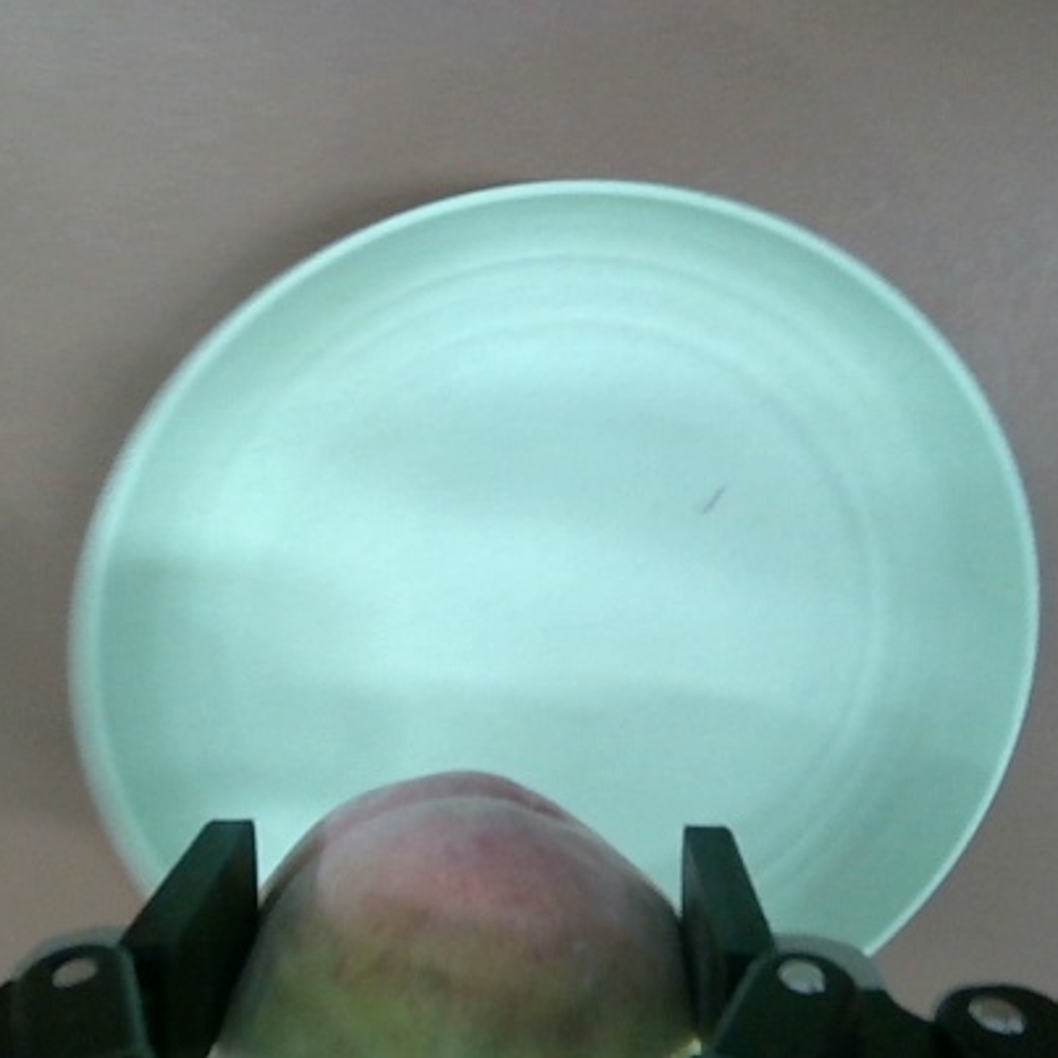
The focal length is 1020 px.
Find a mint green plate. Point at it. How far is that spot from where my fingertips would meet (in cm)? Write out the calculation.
Where the fingertips would meet: pixel (475, 870), depth ≈ 16.4 cm
Mint green plate: pixel (584, 489), depth ≈ 24.8 cm
Forward = object depth - fingertip depth = 24.8 - 16.4 = 8.4 cm
Right of the fingertips ≈ 2.1 cm
Down from the fingertips ≈ -6.2 cm
Total distance = sqrt(forward^2 + right^2 + down^2) = sqrt(8.4^2 + 2.1^2 + (-6.2)^2) = 10.6 cm
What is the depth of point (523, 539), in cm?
24.9
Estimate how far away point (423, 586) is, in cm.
24.9
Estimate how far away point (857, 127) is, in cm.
24.0
